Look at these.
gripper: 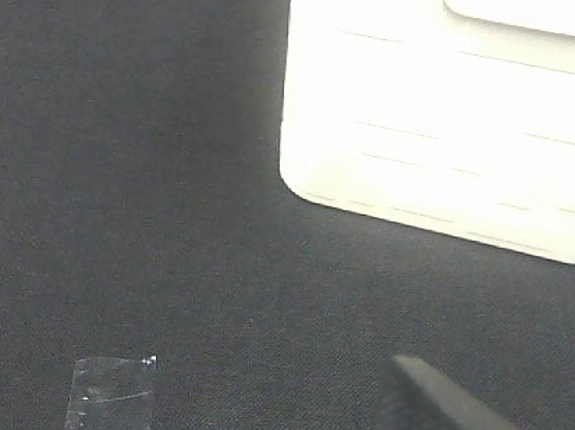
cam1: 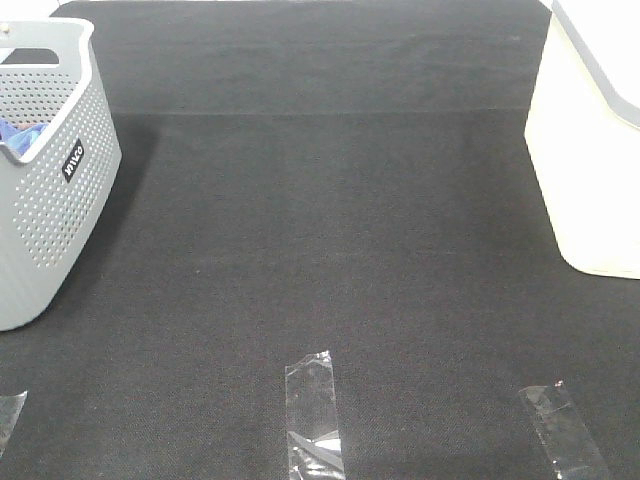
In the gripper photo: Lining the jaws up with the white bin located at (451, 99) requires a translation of 5.4 in right and 0.3 in up.
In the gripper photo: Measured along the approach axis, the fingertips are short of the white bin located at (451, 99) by 9.6 in.
